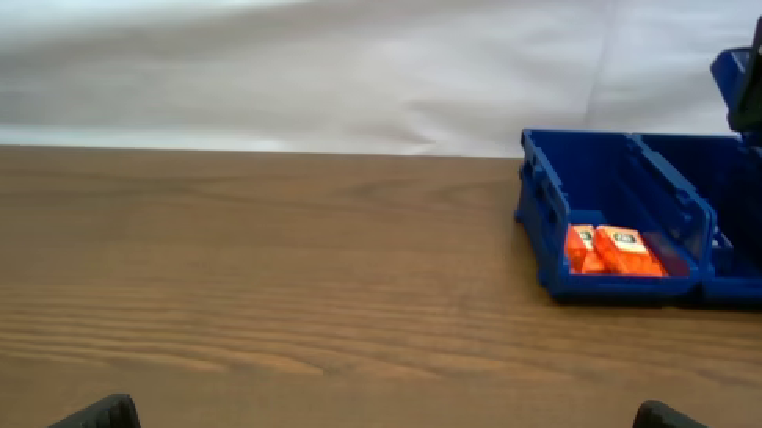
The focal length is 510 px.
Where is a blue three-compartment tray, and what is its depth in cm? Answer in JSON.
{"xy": [759, 223], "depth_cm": 42.1}
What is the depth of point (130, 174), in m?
0.552
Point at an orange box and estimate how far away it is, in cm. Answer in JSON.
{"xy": [627, 257], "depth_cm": 37.6}
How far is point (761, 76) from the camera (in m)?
0.333
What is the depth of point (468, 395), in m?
0.306
